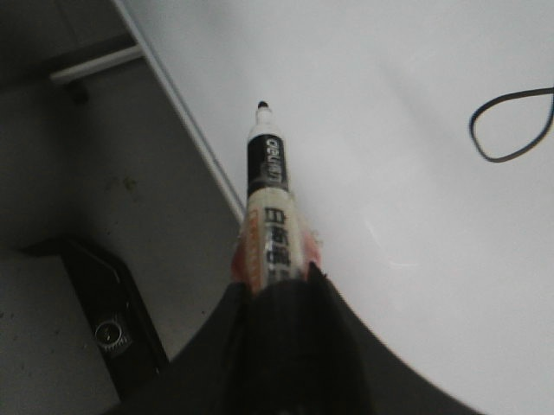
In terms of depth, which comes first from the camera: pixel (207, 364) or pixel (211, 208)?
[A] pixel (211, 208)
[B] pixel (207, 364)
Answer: B
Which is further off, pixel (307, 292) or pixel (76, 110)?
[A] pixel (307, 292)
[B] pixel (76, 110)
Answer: B
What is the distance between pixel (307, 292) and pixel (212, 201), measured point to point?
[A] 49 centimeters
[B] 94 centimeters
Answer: B
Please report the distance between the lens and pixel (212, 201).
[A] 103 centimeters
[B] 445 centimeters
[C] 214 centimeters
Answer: A
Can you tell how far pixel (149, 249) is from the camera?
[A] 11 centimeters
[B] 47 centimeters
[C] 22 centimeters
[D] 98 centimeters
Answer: D
